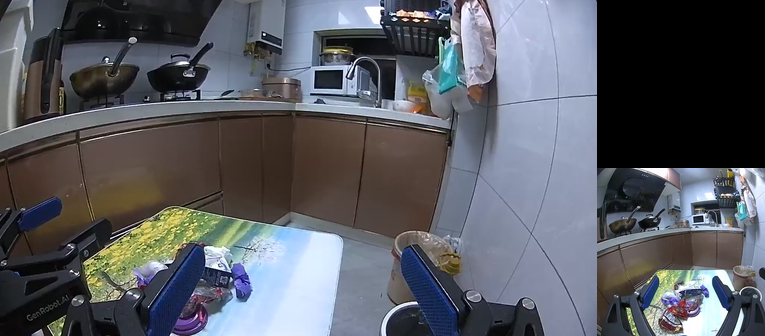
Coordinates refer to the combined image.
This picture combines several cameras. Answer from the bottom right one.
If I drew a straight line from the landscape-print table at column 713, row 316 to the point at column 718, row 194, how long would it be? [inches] 61.8 inches.
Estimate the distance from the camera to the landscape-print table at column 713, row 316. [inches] 8.8 inches.
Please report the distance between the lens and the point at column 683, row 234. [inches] 45.4 inches.
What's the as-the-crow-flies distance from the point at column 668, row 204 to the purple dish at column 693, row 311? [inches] 75.2 inches.
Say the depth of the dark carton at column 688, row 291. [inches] 13.8 inches.
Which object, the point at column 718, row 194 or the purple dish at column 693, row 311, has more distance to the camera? The point at column 718, row 194.
